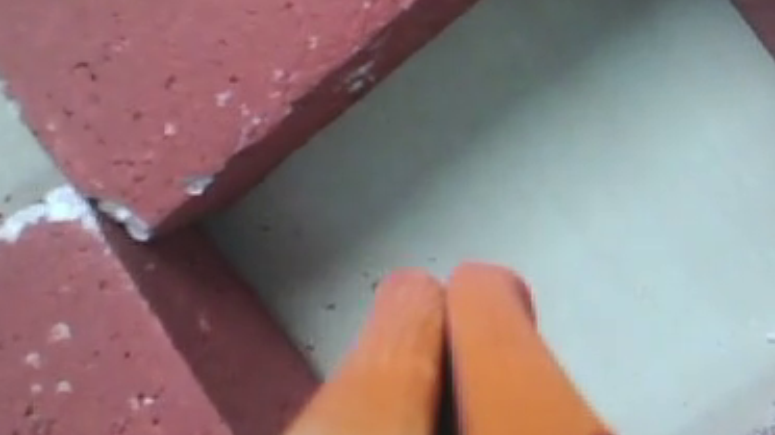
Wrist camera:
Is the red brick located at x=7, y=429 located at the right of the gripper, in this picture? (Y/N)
N
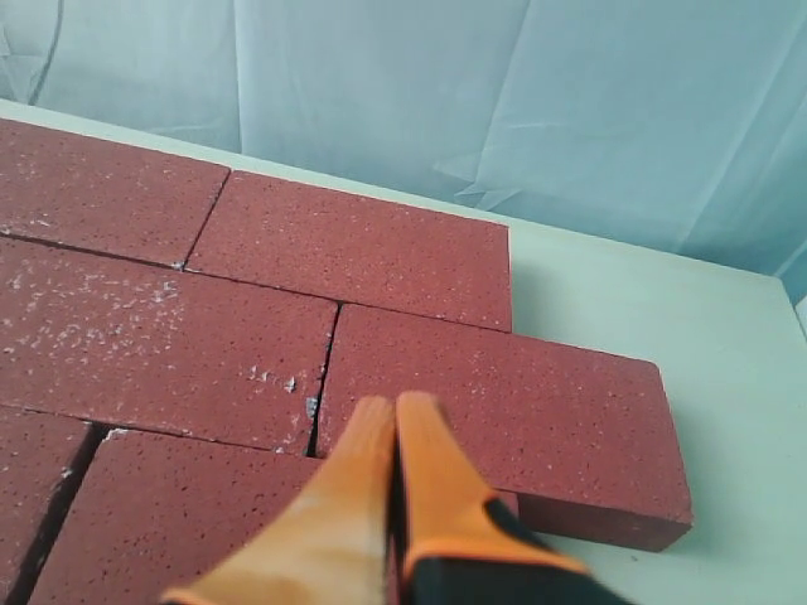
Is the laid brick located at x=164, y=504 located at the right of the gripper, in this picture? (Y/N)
N
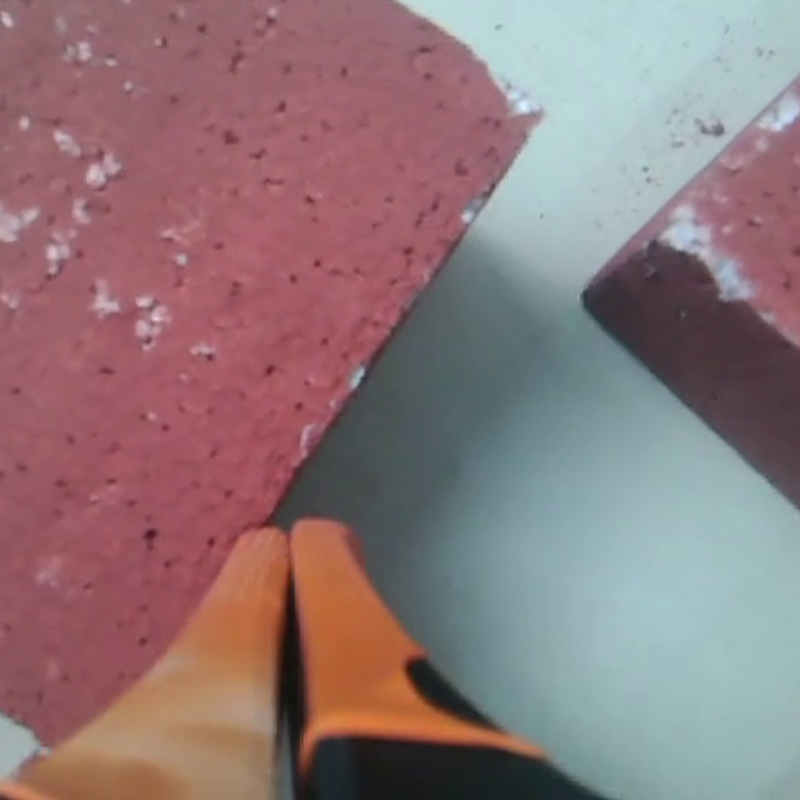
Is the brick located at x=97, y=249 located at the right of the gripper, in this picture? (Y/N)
N
